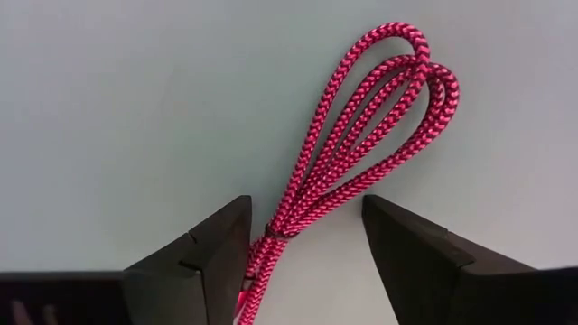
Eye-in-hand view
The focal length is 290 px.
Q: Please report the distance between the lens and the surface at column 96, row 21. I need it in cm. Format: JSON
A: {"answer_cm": 9.7}
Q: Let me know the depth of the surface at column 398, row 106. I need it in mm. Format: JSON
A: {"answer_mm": 91}
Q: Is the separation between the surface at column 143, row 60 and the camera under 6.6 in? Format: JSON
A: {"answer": true}
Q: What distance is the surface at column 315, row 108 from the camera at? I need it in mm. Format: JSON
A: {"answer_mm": 103}
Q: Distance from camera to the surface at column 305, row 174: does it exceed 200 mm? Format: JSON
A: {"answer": false}
